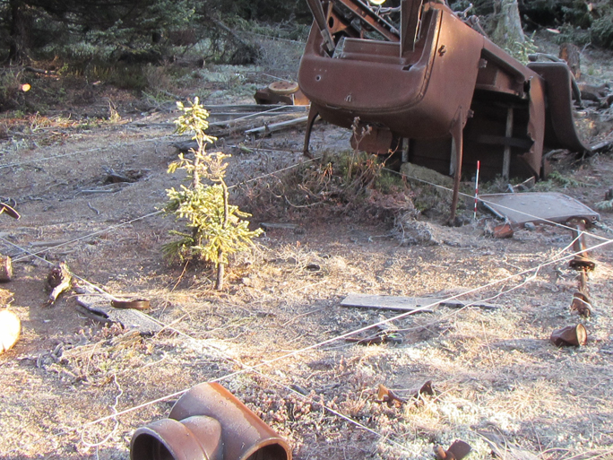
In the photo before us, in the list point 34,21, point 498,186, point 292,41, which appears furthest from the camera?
point 292,41

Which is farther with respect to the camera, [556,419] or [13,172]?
[13,172]

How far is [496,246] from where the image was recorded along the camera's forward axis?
5713 mm

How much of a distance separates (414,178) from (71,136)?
524 cm

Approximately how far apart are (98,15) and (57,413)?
1217 cm

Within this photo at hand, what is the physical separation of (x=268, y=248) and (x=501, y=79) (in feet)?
8.79

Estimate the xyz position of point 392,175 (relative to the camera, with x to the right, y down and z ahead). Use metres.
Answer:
(0.79, -0.49, 6.79)

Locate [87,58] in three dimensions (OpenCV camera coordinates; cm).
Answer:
(-406, -323, 1464)

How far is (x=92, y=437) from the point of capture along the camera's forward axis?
329 cm

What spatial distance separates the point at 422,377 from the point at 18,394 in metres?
1.87

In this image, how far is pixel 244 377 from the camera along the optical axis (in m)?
3.72

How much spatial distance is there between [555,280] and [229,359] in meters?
2.26

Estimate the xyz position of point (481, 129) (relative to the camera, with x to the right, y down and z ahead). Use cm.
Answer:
(179, -102, 757)

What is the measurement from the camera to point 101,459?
3115mm

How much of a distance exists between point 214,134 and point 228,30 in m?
8.49

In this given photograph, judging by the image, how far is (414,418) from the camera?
10.5ft

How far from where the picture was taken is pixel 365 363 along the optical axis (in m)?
3.80

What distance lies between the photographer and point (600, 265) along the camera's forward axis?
517cm

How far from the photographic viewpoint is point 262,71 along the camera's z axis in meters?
16.2

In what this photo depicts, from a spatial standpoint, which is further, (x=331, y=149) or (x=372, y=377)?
(x=331, y=149)

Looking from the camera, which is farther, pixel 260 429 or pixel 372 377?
pixel 372 377

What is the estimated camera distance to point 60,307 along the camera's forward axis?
476 cm

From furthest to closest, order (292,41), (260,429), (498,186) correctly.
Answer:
(292,41)
(498,186)
(260,429)
